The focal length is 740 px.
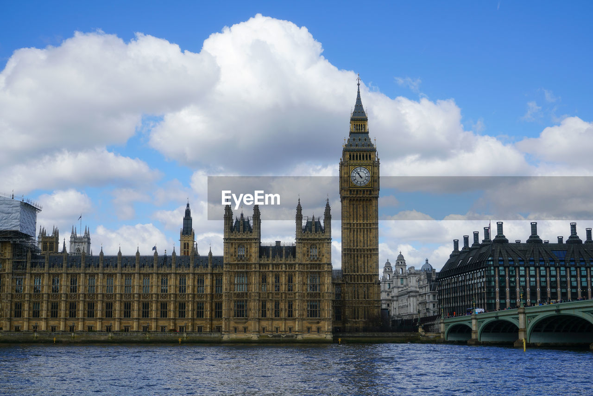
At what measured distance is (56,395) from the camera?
60.5 metres

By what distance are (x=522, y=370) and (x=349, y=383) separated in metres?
21.6

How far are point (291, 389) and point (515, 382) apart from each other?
69.7ft

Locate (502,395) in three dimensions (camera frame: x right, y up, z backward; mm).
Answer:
(16919, -16197, -60844)

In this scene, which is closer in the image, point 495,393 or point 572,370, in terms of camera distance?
point 495,393

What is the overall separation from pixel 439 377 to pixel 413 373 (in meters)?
4.33

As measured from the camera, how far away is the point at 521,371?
77.3 metres

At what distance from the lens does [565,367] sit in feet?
262

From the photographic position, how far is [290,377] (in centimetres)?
7256

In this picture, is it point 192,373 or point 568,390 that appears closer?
point 568,390

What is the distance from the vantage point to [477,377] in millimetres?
73438

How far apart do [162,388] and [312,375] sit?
621 inches

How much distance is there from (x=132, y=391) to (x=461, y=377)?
32005 mm

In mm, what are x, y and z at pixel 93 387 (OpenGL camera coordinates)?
(-18064, -16828, -66000)

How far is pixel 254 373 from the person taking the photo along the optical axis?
7712 cm

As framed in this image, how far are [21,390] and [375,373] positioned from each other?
113 feet

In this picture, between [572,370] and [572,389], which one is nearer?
[572,389]

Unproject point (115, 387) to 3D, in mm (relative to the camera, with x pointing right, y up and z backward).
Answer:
(-16067, -16806, -65750)

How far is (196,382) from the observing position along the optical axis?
70.1 m

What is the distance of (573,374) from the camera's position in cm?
7288

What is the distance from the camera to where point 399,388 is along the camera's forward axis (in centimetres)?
6519
